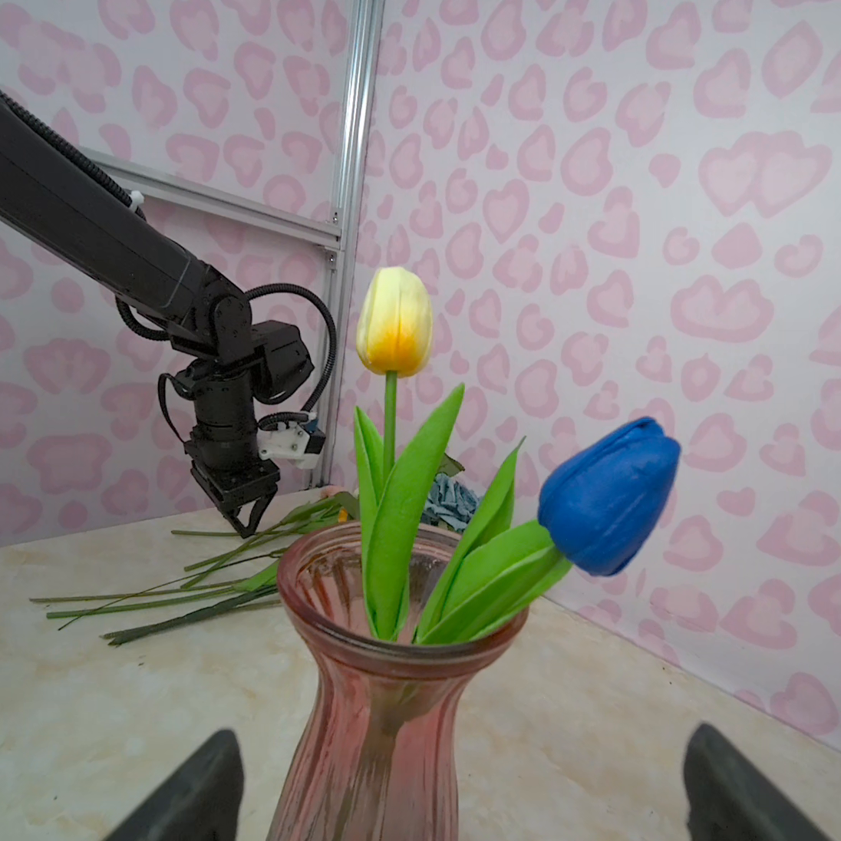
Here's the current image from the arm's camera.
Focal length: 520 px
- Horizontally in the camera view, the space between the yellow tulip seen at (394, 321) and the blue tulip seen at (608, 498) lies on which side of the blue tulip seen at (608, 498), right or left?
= left
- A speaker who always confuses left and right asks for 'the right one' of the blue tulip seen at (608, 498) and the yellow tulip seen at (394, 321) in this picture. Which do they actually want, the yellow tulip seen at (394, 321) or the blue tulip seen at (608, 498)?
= the yellow tulip
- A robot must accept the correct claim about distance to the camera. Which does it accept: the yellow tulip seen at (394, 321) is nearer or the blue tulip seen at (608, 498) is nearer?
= the blue tulip is nearer
